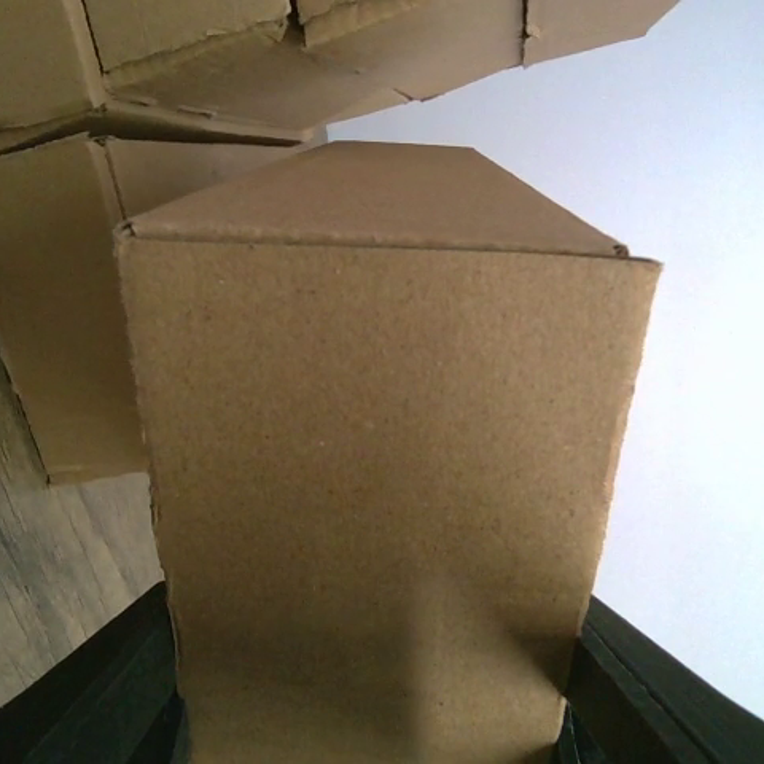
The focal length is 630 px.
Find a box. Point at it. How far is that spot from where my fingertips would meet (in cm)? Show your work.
Where the fingertips would meet: at (363, 614), depth ≈ 9.5 cm
Box: at (387, 346), depth ≈ 6.3 cm
Ahead = object depth - fingertip depth = 6.3 - 9.5 = -3.2 cm
Right of the fingertips ≈ 0.2 cm
Down from the fingertips ≈ -3.9 cm
Distance = √(ahead² + right² + down²) = √((-3.2)² + 0.2² + (-3.9)²) = 5.0 cm
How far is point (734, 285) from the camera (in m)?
0.511
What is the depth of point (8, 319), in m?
0.179
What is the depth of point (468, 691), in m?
0.079
